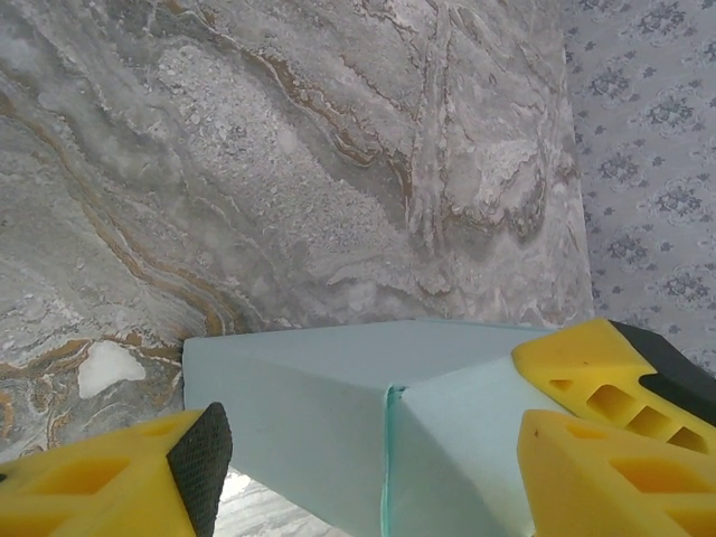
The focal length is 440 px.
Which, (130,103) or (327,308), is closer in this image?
(130,103)

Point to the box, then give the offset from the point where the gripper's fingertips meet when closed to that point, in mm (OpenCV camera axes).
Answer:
(314, 403), offset (-15, 3, 31)

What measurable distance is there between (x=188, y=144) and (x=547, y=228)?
40.2 cm

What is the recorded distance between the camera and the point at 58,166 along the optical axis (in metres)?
0.144

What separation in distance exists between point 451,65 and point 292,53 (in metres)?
0.165

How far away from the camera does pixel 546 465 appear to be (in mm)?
79

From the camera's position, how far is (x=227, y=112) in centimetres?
19.2

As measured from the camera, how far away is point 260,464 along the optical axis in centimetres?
14.4

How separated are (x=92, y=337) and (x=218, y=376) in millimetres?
44

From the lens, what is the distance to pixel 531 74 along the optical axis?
46.6 centimetres

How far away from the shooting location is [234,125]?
0.637 feet

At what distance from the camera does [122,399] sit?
0.154m

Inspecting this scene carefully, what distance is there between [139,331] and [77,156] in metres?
0.064

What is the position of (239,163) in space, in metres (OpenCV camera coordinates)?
(-0.055, -0.047, 0.195)

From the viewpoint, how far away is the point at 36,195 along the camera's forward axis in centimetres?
13.9

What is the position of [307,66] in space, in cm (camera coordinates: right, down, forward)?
(-2.9, -10.6, 22.8)

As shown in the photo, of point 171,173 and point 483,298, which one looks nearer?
point 171,173

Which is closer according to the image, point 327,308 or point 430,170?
point 327,308
